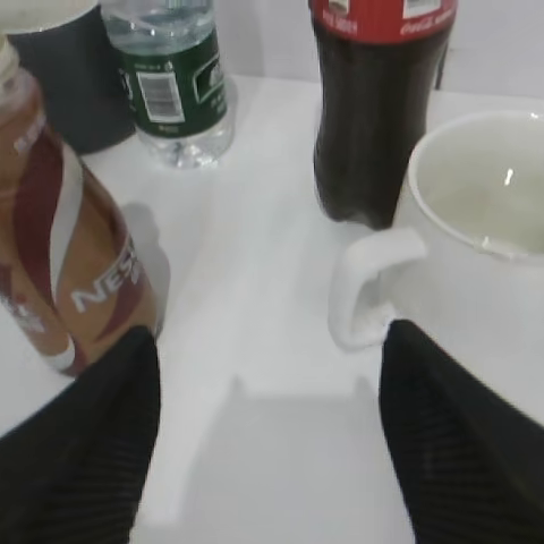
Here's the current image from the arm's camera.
### After trading the spots of the bottle label at (177,95) and the cup at (486,198), which way would the cup at (486,198) have moved in the picture, left or right?
(A) right (B) left
B

### If someone looks at this photo as it is, which side, right or left, should they search for the cup at (486,198)?
(A) left (B) right
B

### When the bottle label at (177,95) is dragged toward the photo's centre, which side of it leads, right or left?
(A) right (B) left
A

